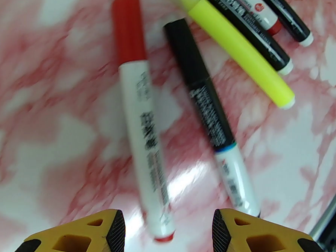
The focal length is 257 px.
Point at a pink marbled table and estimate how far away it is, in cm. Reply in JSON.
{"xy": [47, 145], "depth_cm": 12.8}
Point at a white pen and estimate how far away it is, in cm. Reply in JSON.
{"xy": [143, 134], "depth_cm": 13.0}
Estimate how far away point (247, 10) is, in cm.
15.8
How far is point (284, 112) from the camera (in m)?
0.179
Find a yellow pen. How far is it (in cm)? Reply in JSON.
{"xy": [235, 48], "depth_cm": 15.6}
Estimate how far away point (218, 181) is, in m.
0.159
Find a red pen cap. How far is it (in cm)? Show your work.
Position in the image: (127, 28)
Opposite edges: (112, 32), (143, 28)
Apparent span = √((143 − 112)² + (32 − 28)²) = 31 px
Real span ≈ 1.7 cm
Distance = focal length × real span / apparent span = 257 × 1.7 / 31 = 14.1 cm
